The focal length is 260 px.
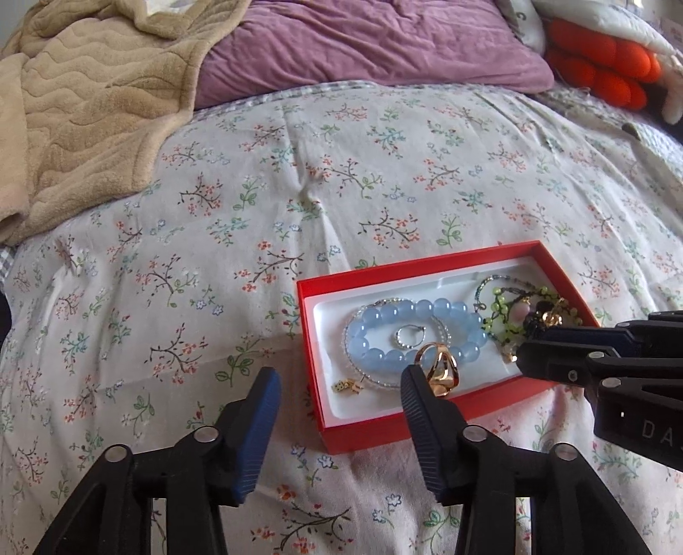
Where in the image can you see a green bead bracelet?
[497, 318]

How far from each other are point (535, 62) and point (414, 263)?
72.8cm

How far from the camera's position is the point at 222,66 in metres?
0.446

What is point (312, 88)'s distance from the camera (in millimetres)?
445

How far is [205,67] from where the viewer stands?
1.451 feet

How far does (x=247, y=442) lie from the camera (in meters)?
0.074

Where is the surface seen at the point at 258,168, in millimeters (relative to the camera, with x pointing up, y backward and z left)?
(134, -329, 95)

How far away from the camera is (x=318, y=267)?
0.258m

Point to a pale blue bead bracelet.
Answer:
[384, 318]

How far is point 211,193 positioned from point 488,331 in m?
0.312

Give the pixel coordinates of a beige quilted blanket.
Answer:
(86, 111)

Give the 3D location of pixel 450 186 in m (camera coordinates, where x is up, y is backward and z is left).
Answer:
(0.110, -0.317, -0.119)

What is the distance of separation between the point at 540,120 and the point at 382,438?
1.674 ft

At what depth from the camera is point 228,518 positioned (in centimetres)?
14.0

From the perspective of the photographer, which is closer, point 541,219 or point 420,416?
point 420,416

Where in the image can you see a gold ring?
(442, 371)

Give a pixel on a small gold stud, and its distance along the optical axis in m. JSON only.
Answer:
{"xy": [344, 386], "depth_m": 0.164}

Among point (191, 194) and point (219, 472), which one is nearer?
point (219, 472)

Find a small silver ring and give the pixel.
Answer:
(407, 335)

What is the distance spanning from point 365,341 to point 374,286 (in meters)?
0.038

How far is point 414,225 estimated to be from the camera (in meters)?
0.284

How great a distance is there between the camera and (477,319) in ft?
0.581

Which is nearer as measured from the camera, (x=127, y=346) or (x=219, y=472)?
(x=219, y=472)
